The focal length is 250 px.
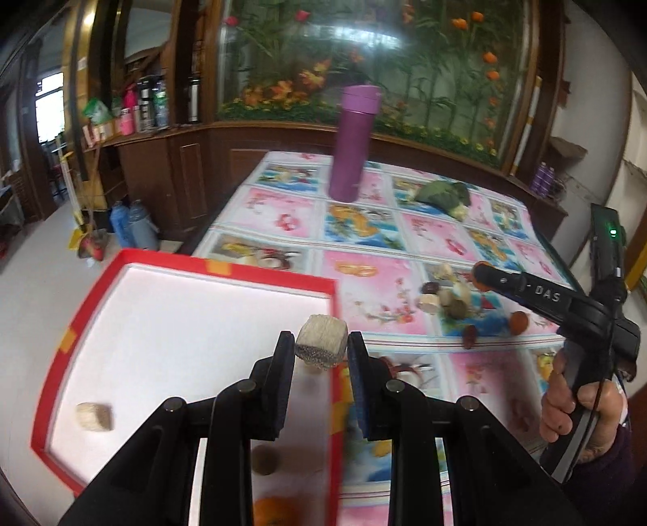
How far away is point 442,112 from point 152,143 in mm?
1636

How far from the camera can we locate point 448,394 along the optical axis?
0.202 meters

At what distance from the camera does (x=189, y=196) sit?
1322mm

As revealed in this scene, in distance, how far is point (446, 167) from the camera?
3.883 feet

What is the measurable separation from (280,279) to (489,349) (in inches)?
10.31

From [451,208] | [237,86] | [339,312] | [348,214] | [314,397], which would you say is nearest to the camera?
[314,397]

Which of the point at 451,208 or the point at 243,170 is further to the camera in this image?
the point at 243,170

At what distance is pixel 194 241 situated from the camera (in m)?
0.315

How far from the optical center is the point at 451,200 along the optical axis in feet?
1.526

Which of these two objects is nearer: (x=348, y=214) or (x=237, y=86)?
(x=348, y=214)

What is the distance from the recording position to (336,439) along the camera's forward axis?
0.145 m

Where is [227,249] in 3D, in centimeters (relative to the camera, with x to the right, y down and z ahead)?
(-12.1, -3.2, 30.9)

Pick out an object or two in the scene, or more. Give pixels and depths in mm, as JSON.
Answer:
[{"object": "patterned oilcloth table", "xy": [363, 283], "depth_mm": 303}]

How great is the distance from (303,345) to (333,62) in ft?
4.477

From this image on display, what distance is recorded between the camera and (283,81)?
99.7 centimetres

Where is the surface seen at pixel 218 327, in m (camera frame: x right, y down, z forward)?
(-0.097, 0.051, 0.220)

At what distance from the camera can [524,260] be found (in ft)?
1.345

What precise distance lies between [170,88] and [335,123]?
0.987m
